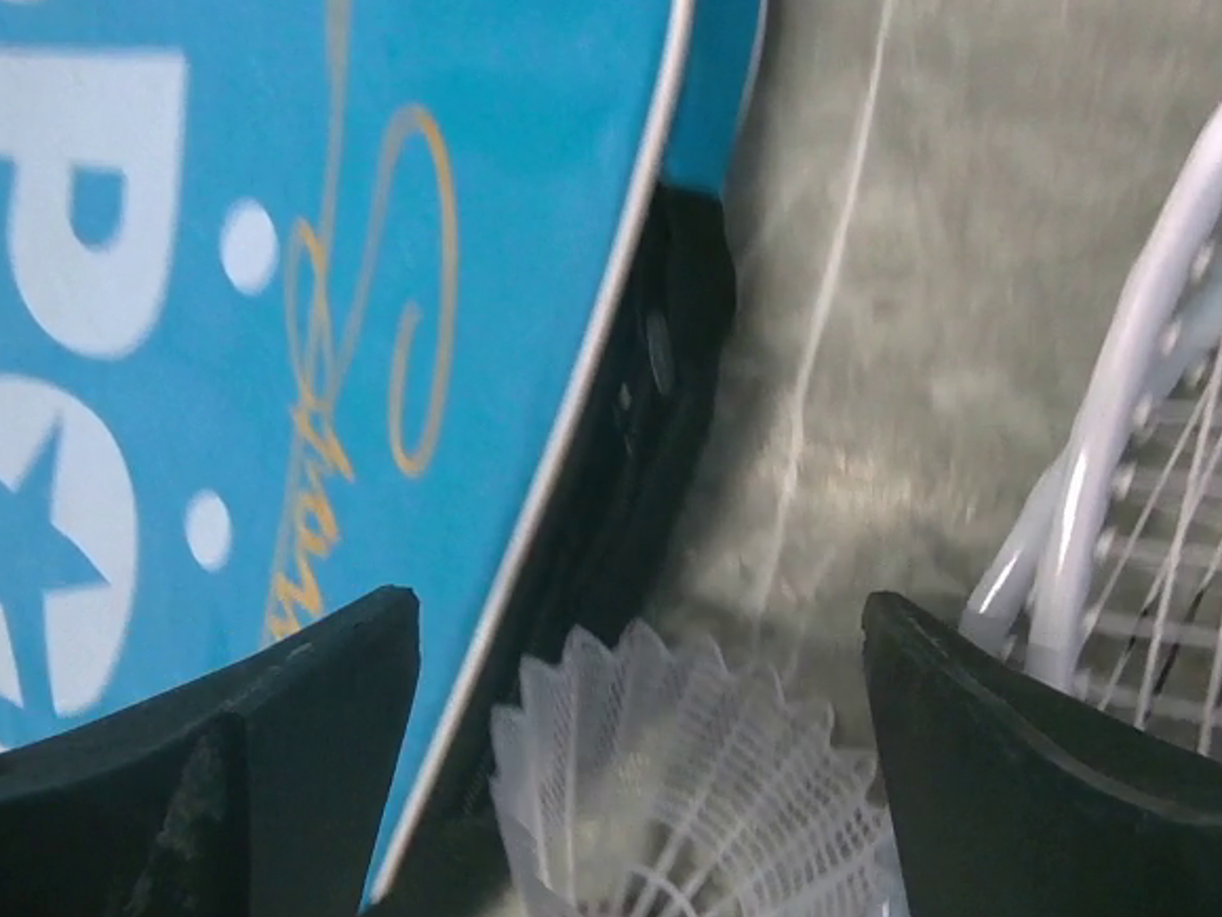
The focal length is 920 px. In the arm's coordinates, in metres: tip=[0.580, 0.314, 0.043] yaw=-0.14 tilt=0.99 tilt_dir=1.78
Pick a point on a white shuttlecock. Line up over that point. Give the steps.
White shuttlecock: at (696, 827)
Spot straight below the gripper: (700, 600)
Error right in the image: about -0.002 m
Error up in the image: about -0.043 m
Image right, in the arm's axes = (cos(yaw), sin(yaw)) = (cos(-0.14), sin(-0.14)) = (0.990, -0.140)
Image up, in the arm's axes = (-sin(yaw), cos(yaw)) = (0.140, 0.990)
Move = error right * image right + error up * image up = -0.002 * (0.990, -0.140) + (-0.043) * (0.140, 0.990) = (-0.008, -0.042) m
Goal = tip + move = (0.580, 0.314) + (-0.008, -0.042) = (0.572, 0.272) m
Length of the move = sqrt((-0.008)^2 + (-0.042)^2) = 0.043 m
Lined up to begin with (within 0.02 m)? 0.043 >= 0.02, so no
